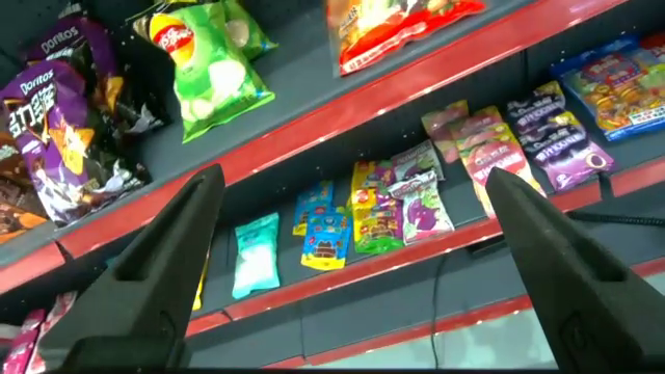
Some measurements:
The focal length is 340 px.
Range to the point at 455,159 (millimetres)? The camera is 772 mm from the point at 455,159.
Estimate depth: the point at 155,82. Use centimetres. Somewhere near 64.3 cm.
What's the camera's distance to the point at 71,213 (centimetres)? Close to 53.8 cm.
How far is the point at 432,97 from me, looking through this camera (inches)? I'd estimate 31.3 in.
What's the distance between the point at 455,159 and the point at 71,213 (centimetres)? They're about 73.4 cm apart.
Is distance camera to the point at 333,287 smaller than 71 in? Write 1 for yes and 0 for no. 1
